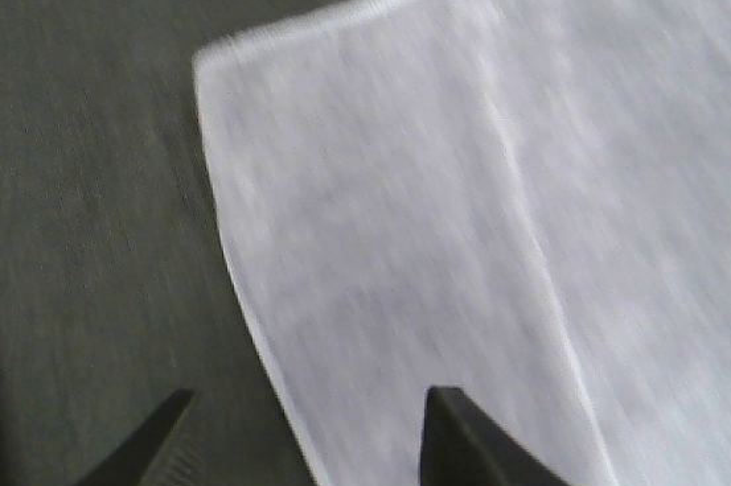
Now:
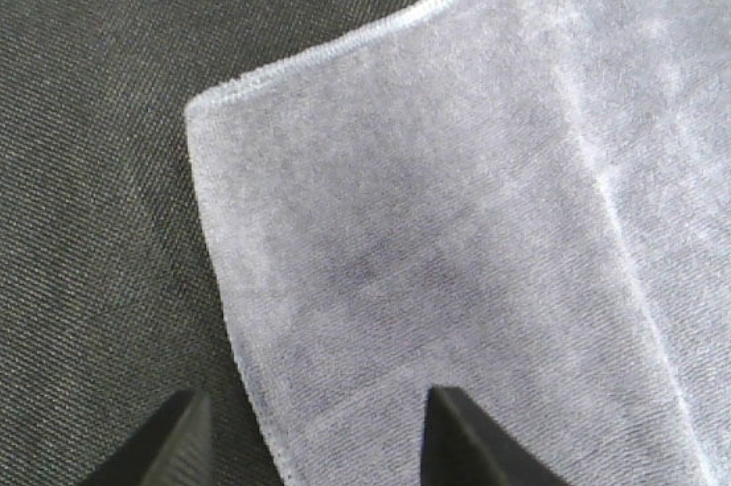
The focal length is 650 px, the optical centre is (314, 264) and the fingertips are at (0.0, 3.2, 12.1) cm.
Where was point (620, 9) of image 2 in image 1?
[528, 10]
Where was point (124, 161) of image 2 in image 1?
[145, 104]
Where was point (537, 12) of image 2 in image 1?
[466, 9]
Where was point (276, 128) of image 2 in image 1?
[266, 86]
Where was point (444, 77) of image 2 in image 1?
[394, 57]
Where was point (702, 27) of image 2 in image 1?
[591, 30]
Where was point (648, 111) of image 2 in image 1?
[546, 90]
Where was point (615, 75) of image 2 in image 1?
[522, 61]
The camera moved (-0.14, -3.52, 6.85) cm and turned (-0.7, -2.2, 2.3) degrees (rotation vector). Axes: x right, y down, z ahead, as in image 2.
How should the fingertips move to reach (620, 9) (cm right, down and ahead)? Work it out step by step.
Match in image 1: (528, 10)
Lens distortion: small
Without the rotation = (528, 10) rotated by (0.7, 2.2, -2.3) degrees = (546, -12)
Disparity in x = 546 - 620 = -74 px
Pixels from centre = 546 - 314 = 232 px
Depth = (focal length × move right - pixels from centre × move ahead) / disparity = (650 × (-0.14) - 232 × 6.85) / (-74) = (-91 - 1589.2) / (-74) = -1680.2 / (-74) = 22.7 cm
Right of the camera ≈ 10.5 cm
Down from the camera ≈ -8.8 cm
Offset = (right, down, depth) - fingertips = (10.5, -8.8, 22.7) - (0.0, 3.2, 12.1) = (10.5, -12.0, 10.6) cm
Is that point where the fingertips would close? no
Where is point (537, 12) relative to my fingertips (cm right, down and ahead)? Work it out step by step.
Match in image 1: (466, 9)
Lens distortion: small
Without the rotation = (466, 9) rotated by (0.7, 2.2, -2.3) degrees = (483, -9)
Disparity in x = 483 - 537 = -54 px
Pixels from centre = 483 - 314 = 169 px
Depth = (focal length × move right - pixels from centre × move ahead) / disparity = (650 × (-0.14) - 169 × 6.85) / (-54) = (-91 - 1157.65) / (-54) = -1248.65 / (-54) = 23.1 cm
Right of the camera ≈ 7.8 cm
Down from the camera ≈ -8.8 cm
Offset = (right, down, depth) - fingertips = (7.8, -8.8, 23.1) - (0.0, 3.2, 12.1) = (7.8, -12.0, 11.0) cm
Is that point where the fingertips would close? no
